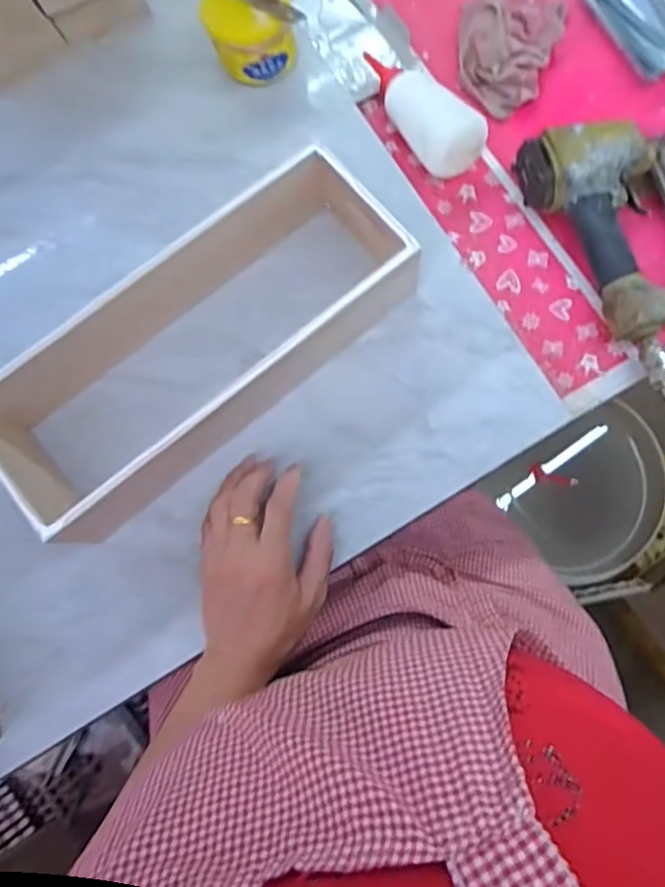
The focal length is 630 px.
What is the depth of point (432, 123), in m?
0.571
